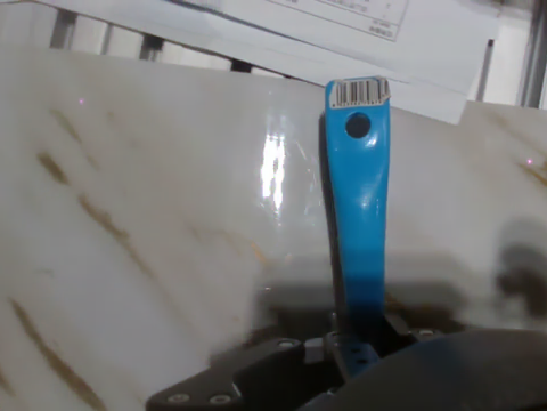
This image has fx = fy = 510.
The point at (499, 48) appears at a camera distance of 24.6 cm.
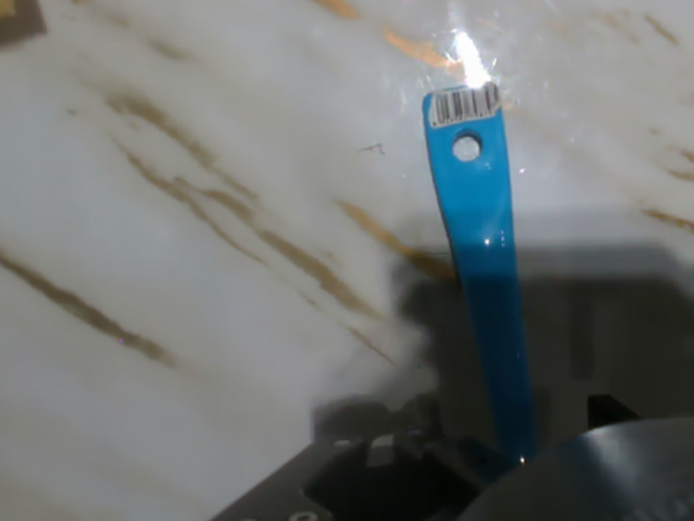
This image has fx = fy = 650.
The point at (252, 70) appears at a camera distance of 22.5 cm.
